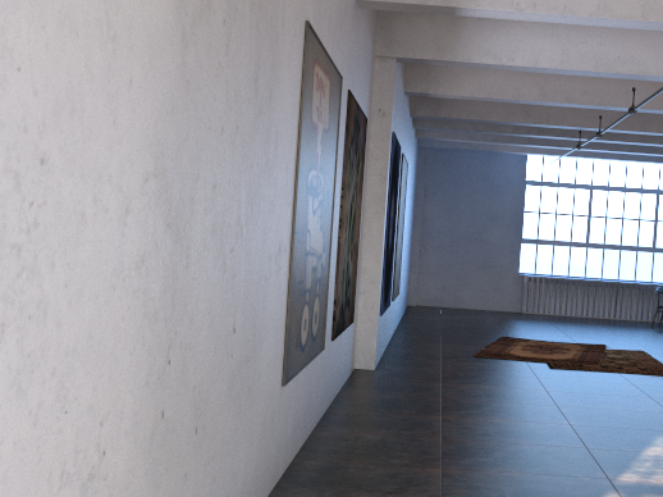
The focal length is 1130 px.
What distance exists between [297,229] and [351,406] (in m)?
3.38

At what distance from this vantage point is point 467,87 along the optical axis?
50.2ft

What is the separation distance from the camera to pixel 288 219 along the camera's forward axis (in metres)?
6.46

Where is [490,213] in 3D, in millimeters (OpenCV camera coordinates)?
(3592, -798, 25407)

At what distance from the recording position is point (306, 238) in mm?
7303

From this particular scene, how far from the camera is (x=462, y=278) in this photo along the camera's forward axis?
83.6ft

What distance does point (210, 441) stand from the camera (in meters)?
4.60

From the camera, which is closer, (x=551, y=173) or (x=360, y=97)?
(x=360, y=97)

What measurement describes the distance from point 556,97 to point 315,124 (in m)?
8.52

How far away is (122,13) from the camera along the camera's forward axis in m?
3.04

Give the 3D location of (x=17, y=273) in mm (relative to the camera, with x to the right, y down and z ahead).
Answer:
(-641, 53, 2422)

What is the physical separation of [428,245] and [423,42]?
43.6 ft

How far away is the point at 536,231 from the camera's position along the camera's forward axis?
25.4 m

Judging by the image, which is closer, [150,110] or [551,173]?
[150,110]

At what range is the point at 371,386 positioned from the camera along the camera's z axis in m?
11.3

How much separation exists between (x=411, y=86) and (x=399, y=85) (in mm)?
1359

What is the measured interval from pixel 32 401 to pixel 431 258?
23.2 m

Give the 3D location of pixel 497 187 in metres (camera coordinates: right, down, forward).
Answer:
(3.73, -1.38, 25.39)

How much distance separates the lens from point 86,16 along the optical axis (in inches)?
108

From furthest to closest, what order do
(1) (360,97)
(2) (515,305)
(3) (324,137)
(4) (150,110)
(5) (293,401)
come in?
(2) (515,305)
(1) (360,97)
(3) (324,137)
(5) (293,401)
(4) (150,110)

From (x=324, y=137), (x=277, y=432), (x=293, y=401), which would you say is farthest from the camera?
(x=324, y=137)

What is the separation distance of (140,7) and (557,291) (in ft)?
74.2

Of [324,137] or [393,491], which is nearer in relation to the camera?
[393,491]
